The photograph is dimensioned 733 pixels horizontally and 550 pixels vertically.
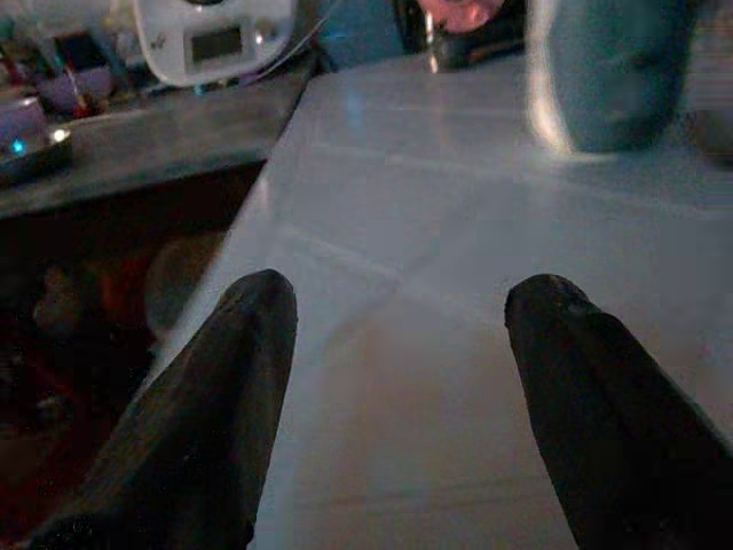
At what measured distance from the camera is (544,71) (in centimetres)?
24.0

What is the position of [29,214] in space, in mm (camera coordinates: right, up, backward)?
(-342, 54, -466)

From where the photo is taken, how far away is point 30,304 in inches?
40.90

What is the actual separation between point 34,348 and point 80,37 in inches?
25.21

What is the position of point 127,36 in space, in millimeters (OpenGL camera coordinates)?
(-482, 468, -927)

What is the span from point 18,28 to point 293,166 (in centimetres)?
95.2

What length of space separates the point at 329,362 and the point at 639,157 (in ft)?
0.650

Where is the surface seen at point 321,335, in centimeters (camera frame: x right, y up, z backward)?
(-1.6, -2.4, -16.7)

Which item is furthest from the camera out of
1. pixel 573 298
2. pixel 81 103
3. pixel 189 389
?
pixel 81 103

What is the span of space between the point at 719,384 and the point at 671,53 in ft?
0.542

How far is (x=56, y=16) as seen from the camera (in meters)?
0.916

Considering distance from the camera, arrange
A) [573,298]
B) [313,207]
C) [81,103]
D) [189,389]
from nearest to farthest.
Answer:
[189,389] → [573,298] → [313,207] → [81,103]

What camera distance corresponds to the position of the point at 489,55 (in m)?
0.526

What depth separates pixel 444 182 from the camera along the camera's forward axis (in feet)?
0.852

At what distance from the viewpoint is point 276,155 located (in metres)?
0.375

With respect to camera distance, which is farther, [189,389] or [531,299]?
[531,299]

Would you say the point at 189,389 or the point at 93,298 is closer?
the point at 189,389

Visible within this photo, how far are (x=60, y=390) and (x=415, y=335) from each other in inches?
41.85

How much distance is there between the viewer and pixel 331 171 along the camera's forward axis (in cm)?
31.1

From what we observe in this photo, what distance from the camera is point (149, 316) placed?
0.965 meters

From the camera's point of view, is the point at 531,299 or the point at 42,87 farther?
the point at 42,87

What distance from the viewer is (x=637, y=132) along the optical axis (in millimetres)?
232

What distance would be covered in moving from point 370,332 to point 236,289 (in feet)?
0.257
